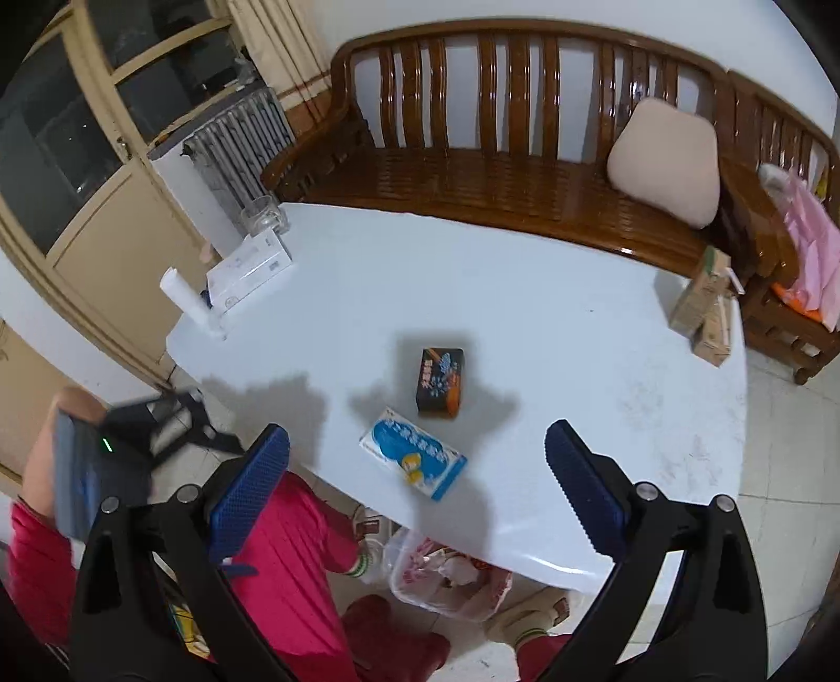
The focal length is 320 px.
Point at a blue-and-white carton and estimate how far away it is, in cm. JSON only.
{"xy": [413, 453], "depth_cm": 36.5}
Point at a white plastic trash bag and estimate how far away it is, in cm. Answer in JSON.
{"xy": [447, 575], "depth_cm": 61.5}
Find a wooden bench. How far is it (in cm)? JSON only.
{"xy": [499, 158], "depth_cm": 111.6}
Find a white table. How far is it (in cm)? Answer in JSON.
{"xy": [552, 326], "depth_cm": 41.9}
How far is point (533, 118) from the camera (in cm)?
98.6
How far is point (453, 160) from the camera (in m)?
1.167
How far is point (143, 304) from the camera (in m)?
1.106
